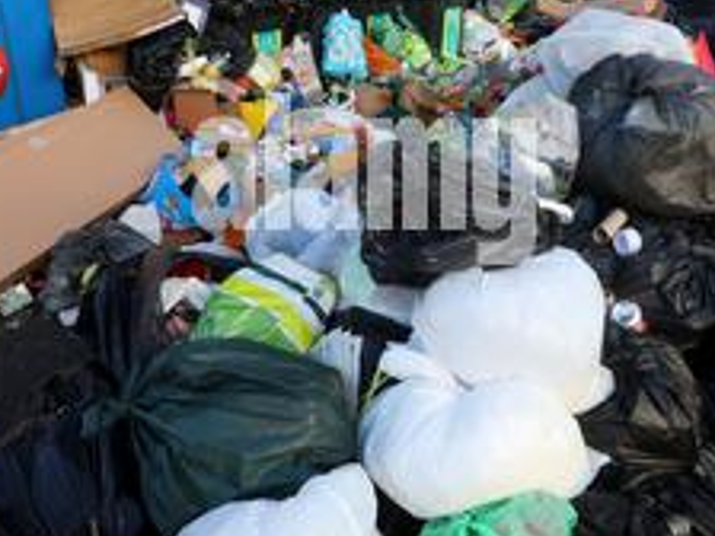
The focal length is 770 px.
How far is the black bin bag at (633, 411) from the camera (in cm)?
168.6
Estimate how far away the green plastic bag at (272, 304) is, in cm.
194.0
